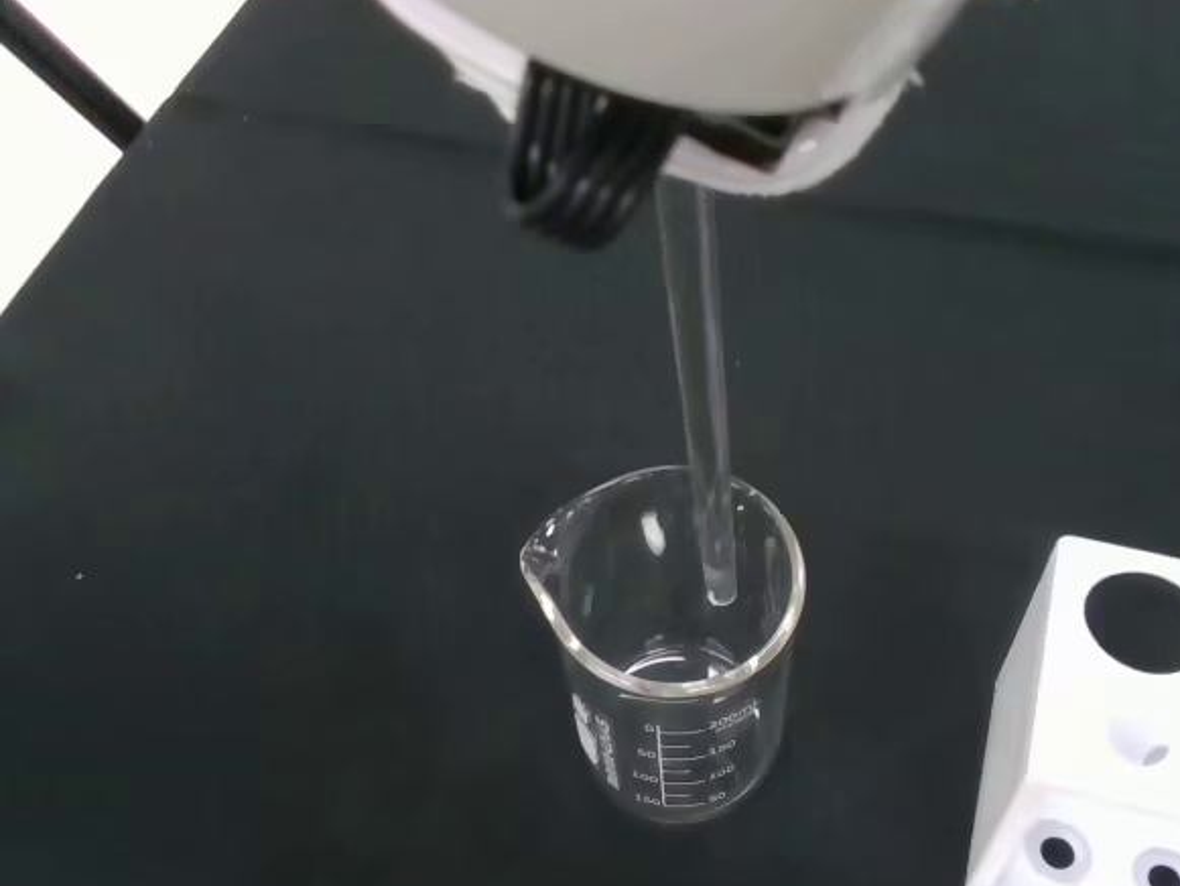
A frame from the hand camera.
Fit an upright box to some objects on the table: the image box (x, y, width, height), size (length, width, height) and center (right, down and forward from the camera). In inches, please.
glass beaker: [520, 467, 286, 356], [2.7, 2.6, 3.8], [1.0, 2.5, 14.1] in

